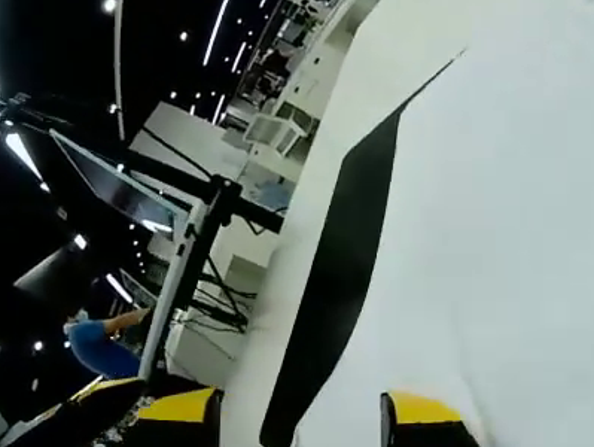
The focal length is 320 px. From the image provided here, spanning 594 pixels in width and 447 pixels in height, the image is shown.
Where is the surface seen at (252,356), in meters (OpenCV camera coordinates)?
(-0.054, 0.160, 0.353)

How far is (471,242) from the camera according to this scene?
129mm

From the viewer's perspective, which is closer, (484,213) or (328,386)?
(484,213)

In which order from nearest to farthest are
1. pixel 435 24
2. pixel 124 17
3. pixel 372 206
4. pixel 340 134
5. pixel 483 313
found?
pixel 483 313
pixel 372 206
pixel 435 24
pixel 340 134
pixel 124 17

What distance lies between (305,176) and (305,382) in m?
0.366

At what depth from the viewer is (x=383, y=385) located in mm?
137

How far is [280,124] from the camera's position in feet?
9.990

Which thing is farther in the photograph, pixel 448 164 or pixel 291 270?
pixel 291 270

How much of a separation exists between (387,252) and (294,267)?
18.5 cm

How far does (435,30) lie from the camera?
283 mm

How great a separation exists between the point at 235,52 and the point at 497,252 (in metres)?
5.830

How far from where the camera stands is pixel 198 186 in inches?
21.26

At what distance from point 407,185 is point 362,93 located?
0.946 feet

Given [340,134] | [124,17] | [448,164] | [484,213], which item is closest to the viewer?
[484,213]

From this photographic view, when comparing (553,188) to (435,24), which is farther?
(435,24)

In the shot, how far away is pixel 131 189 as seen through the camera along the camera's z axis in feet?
1.264

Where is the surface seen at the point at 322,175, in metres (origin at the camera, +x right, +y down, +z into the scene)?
(0.035, -0.068, 0.437)

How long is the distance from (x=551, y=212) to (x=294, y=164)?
3388mm

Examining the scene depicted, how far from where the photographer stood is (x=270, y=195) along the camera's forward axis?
3.894m

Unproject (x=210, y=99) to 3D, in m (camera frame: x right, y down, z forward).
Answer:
(-1.490, -2.215, 5.098)

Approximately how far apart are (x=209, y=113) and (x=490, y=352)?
5685mm

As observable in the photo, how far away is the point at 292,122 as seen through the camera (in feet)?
9.739

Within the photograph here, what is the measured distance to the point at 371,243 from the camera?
22.4cm
